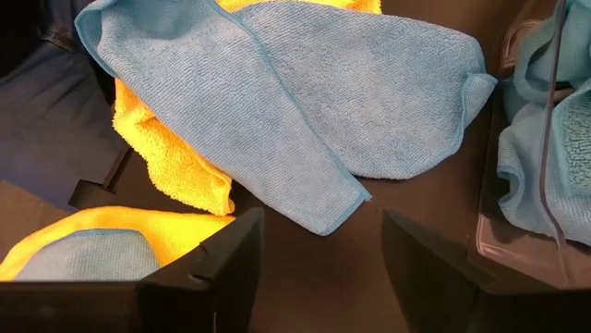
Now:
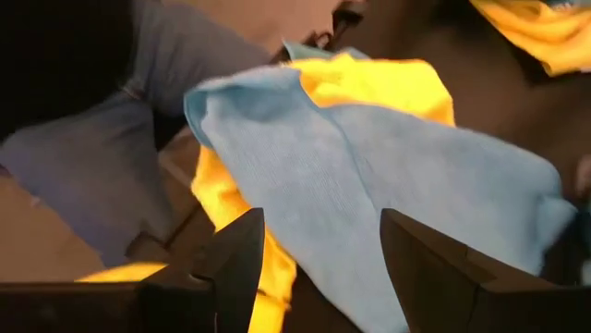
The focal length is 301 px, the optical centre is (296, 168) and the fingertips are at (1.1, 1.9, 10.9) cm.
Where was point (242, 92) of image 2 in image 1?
[137, 5]
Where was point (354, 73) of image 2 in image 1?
out of view
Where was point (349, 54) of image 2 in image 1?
out of view
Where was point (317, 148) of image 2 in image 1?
[228, 56]
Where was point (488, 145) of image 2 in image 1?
[412, 29]
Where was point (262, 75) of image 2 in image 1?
out of view
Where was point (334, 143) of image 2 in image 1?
[246, 48]
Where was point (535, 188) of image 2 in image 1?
[459, 66]
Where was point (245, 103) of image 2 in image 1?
[145, 18]
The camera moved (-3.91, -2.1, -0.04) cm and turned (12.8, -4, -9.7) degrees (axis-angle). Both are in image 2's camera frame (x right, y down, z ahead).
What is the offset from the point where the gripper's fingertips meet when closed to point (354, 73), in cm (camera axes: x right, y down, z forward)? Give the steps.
Match in image 1: out of view, so can't triangulate
Depth by eye ≈ 29.0 cm
Right of the camera = (x − centre x) × depth ÷ focal length = (354 − 296) × 29.0 ÷ 301 = 5.6 cm
Down from the camera = (y − centre y) × depth ÷ focal length = (73 − 168) × 29.0 ÷ 301 = -9.2 cm
From the fingertips = (right, down, depth) − fingertips = (5.6, -9.2, 29.0) − (1.1, 1.9, 10.9) = (4.5, -11.1, 18.1) cm
If I closed now, would that point be between the fingertips? no
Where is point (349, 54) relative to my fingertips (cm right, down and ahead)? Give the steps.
Match in image 1: out of view, so can't triangulate
Depth by eye ≈ 30.1 cm
Right of the camera = (x − centre x) × depth ÷ focal length = (349 − 296) × 30.1 ÷ 301 = 5.3 cm
Down from the camera = (y − centre y) × depth ÷ focal length = (54 − 168) × 30.1 ÷ 301 = -11.4 cm
From the fingertips = (right, down, depth) − fingertips = (5.3, -11.4, 30.1) − (1.1, 1.9, 10.9) = (4.2, -13.3, 19.2) cm
If I closed now, would that point be between the fingertips? no
